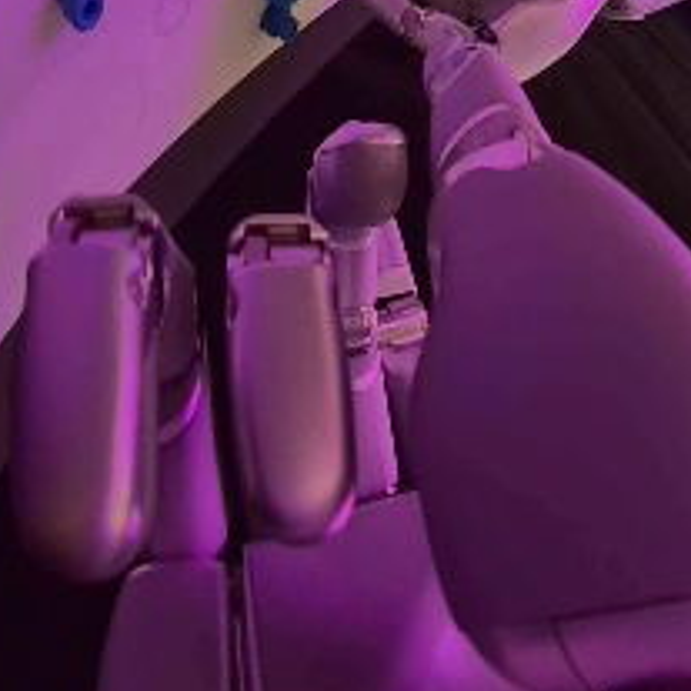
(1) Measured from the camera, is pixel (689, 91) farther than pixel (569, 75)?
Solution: Yes
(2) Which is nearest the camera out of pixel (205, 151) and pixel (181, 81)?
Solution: Pixel (181, 81)
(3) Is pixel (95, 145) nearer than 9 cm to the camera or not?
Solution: No
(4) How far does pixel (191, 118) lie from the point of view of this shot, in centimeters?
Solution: 28.3 cm
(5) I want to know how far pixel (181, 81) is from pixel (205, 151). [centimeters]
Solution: 9.4 cm
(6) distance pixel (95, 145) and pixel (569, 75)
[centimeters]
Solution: 138.7 cm
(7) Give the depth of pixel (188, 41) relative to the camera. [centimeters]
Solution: 22.6 cm
